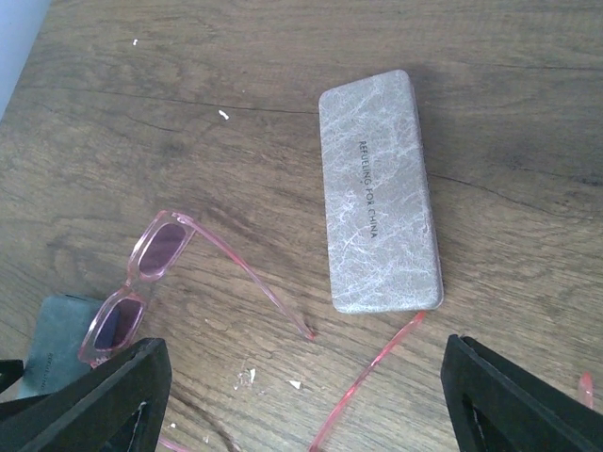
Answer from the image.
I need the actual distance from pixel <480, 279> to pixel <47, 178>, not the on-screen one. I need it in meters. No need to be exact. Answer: 0.48
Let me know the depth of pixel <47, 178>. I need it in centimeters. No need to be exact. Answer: 44
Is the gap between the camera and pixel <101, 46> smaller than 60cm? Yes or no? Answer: Yes
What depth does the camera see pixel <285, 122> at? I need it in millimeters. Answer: 319
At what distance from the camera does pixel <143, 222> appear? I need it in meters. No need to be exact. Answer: 0.36
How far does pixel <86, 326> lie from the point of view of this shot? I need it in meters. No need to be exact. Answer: 0.32
